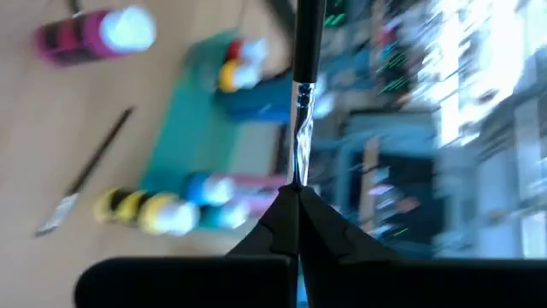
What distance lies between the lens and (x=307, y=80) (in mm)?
86

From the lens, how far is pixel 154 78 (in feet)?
1.068

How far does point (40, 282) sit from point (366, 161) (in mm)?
3206

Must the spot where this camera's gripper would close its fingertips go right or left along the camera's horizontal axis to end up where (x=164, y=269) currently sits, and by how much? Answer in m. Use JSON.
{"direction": "left", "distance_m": 0.024}

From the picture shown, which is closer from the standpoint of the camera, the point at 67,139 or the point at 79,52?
the point at 79,52

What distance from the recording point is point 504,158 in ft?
10.414

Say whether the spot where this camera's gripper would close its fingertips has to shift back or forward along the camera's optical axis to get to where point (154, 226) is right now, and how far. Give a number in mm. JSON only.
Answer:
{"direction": "forward", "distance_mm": 130}

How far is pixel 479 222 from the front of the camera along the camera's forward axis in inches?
122.37

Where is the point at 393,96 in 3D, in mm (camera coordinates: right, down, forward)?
(1618, -739, 3684)

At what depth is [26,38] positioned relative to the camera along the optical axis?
213 mm

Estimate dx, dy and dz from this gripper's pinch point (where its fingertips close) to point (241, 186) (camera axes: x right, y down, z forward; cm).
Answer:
(-5.2, 2.8, 27.0)

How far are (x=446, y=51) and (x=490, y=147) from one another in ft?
4.152

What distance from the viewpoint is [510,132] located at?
10.504ft

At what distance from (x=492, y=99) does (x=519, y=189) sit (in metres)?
1.077

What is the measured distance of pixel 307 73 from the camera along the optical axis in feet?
0.279

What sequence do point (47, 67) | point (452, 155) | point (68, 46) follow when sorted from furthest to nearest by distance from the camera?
point (452, 155) → point (47, 67) → point (68, 46)

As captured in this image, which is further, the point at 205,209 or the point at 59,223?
the point at 205,209

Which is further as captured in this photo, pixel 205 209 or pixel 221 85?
pixel 221 85

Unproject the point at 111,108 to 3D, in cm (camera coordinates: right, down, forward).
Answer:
(-16.2, -4.4, 27.8)

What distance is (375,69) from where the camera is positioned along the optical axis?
138.98 inches

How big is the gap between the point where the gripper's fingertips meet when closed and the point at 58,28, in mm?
222

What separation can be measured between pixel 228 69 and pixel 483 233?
378.0cm

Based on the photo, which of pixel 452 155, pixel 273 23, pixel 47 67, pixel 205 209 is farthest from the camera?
pixel 452 155

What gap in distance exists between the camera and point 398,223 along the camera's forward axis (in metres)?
3.365

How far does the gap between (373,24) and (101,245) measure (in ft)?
12.483

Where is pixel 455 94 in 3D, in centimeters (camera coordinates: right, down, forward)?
(229.4, -71.7, 345.1)

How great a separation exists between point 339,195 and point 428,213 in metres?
1.147
